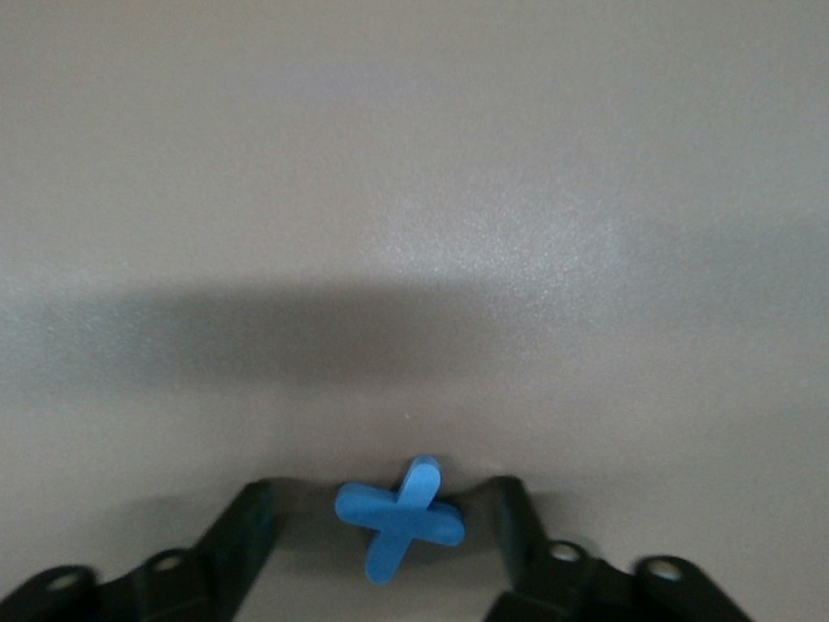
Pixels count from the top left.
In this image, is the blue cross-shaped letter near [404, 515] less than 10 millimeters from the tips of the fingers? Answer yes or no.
No
